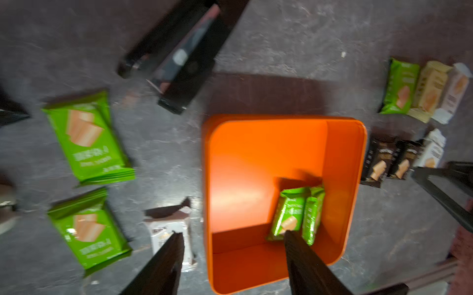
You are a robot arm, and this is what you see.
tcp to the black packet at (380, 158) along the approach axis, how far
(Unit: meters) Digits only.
0.170

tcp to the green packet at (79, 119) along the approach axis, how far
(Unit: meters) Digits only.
0.083

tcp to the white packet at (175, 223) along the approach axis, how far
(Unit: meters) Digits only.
0.075

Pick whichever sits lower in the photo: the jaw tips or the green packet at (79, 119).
the jaw tips

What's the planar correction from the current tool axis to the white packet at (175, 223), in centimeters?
left by 7.1 / down by 7.8

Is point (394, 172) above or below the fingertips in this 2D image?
above

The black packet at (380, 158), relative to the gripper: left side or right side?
right

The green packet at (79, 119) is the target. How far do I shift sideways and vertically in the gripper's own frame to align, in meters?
left by 0.141 / up by 0.041

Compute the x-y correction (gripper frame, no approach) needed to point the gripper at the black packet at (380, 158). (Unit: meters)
right by 0.236 / down by 0.050

